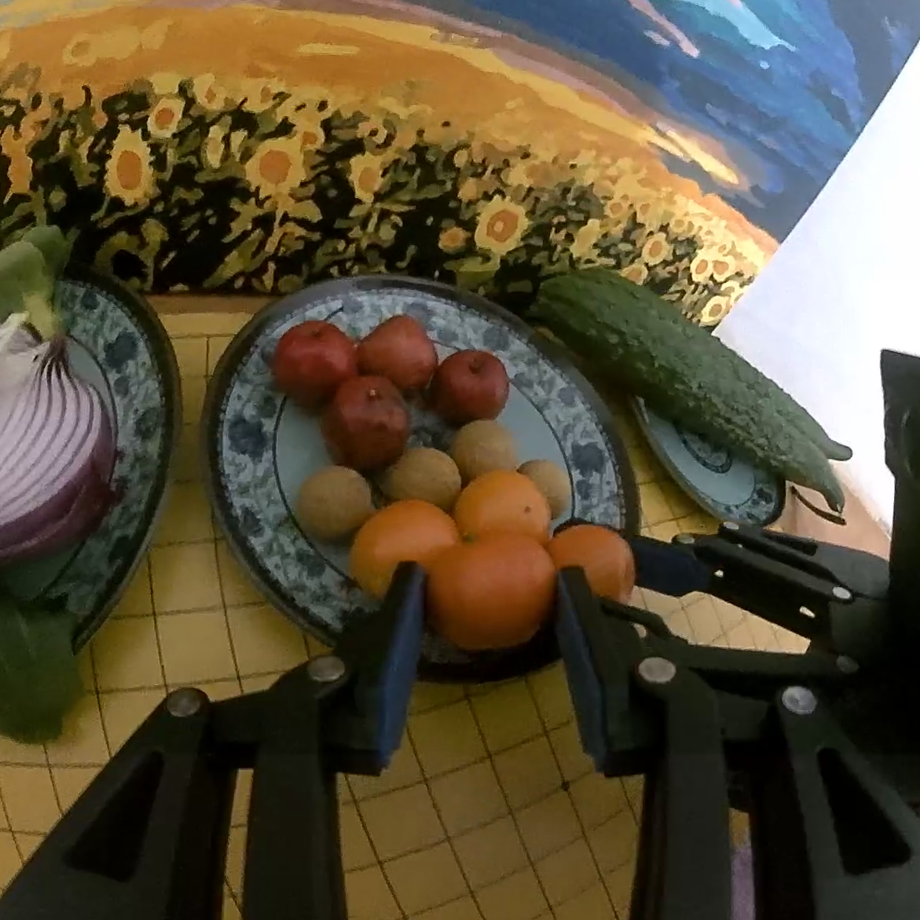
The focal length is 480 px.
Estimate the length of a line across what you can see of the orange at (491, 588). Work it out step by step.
Real size: about 2.8 cm
Opposite edges: (491, 536), (491, 648)
Size in pixels = 648 - 536 = 112 px
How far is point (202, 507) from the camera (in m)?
0.140
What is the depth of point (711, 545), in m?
0.156
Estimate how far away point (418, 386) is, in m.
0.178
